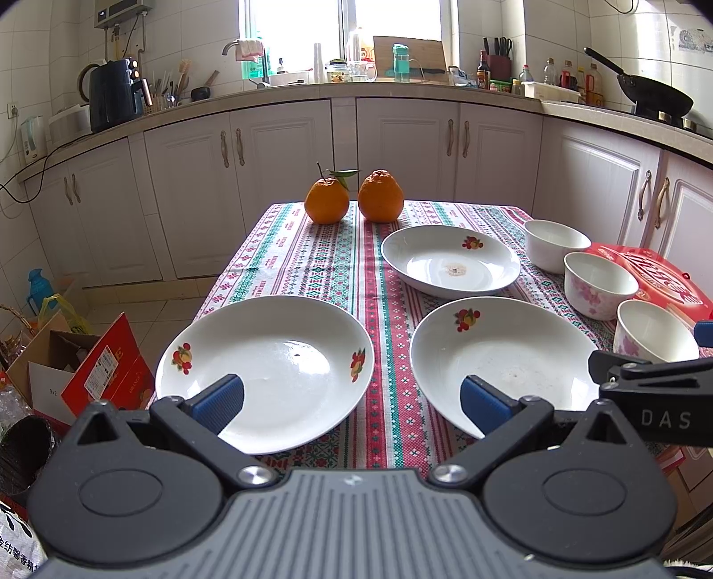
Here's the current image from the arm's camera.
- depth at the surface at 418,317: 0.350 m.
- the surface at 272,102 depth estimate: 0.990 m.
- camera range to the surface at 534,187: 1.213 m.
